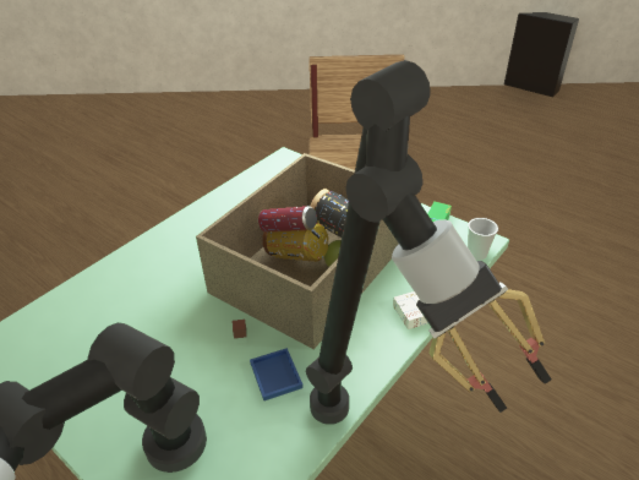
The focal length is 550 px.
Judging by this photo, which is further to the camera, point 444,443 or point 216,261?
point 444,443

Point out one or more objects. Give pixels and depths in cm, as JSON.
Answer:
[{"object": "jar", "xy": [298, 244], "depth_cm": 122.8}, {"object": "can", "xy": [288, 219], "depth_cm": 120.5}, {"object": "cup", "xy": [481, 241], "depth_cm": 129.1}, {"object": "tray", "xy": [276, 374], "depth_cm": 108.7}]

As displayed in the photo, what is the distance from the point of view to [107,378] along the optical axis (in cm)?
75.5

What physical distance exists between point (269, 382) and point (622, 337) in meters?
1.795

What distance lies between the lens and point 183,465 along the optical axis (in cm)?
92.9

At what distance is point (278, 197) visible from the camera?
1.365m

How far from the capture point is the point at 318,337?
1.134 m

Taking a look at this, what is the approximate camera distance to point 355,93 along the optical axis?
554 millimetres

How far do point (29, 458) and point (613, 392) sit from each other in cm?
201.3

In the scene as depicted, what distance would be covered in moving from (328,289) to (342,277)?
34.5 centimetres

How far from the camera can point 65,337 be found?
117.1cm

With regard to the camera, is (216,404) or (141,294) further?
(141,294)

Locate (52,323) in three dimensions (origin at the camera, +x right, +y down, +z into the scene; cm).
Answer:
(-59.2, 18.5, 120.2)

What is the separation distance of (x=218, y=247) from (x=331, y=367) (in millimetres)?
373

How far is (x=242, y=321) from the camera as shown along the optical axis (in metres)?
1.162

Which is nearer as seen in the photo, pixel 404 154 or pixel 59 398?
pixel 404 154

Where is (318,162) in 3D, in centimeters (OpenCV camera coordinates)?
(-0.2, -19.6, 138.6)

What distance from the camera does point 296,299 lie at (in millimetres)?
1070
